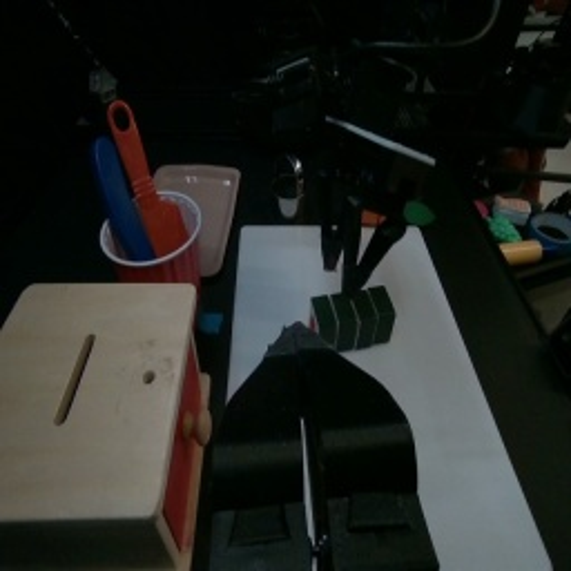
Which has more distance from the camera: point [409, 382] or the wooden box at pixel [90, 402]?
point [409, 382]
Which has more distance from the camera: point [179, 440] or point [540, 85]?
point [540, 85]
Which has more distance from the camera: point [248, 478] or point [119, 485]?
point [119, 485]
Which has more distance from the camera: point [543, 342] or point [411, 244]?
point [411, 244]
